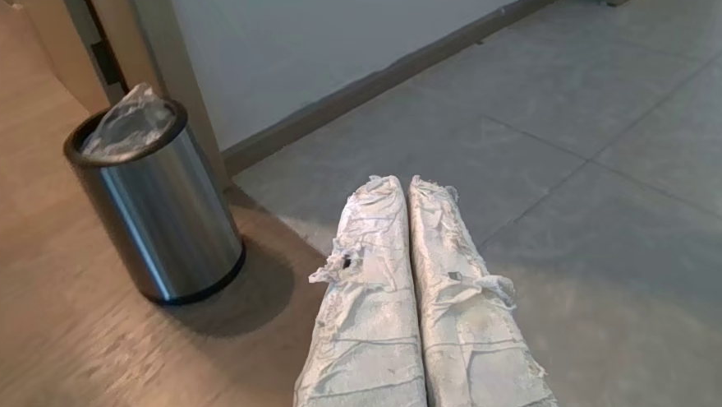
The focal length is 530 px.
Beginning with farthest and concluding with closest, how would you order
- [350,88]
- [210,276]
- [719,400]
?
[350,88] → [210,276] → [719,400]

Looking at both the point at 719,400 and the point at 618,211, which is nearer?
the point at 719,400

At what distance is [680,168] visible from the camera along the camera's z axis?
1199 mm

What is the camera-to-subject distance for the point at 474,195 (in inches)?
46.50

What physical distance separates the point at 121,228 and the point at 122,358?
9.31 inches

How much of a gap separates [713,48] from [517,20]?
0.60 meters

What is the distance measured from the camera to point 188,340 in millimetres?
952

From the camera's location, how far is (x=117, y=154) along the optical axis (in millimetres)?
870

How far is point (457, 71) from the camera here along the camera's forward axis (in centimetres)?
164.4

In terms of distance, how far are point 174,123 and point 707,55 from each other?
60.68 inches

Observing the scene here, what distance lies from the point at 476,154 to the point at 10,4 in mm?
2571

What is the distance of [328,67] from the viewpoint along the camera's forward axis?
4.608 feet

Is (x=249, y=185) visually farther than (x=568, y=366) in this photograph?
Yes

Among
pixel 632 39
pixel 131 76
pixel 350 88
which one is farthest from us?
pixel 632 39

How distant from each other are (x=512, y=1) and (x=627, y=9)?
42.0 cm

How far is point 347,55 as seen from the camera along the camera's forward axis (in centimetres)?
143.2

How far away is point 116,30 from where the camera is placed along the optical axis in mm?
1116

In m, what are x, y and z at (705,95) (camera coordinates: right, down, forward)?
(0.916, -0.284, 1.418)

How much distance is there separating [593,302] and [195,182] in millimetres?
732

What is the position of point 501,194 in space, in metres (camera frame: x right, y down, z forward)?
(0.311, -0.018, 1.178)

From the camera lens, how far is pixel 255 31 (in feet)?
3.98

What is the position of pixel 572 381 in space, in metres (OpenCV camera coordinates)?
(0.334, 0.283, 0.825)

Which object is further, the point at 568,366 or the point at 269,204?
the point at 269,204
